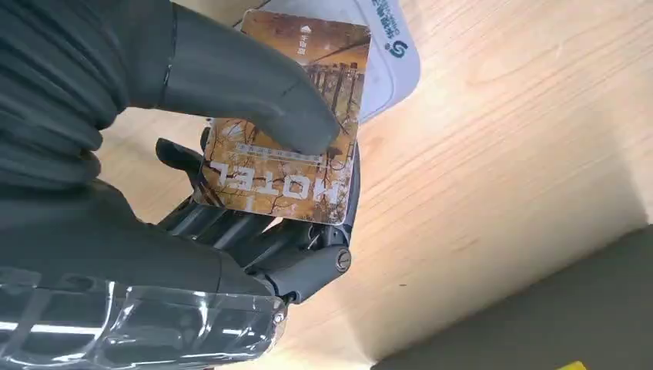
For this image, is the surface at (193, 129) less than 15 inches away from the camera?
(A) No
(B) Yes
(B) Yes
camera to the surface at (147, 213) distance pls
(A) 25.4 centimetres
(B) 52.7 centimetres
(A) 25.4 centimetres
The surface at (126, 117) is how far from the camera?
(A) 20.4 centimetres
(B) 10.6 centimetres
(A) 20.4 centimetres
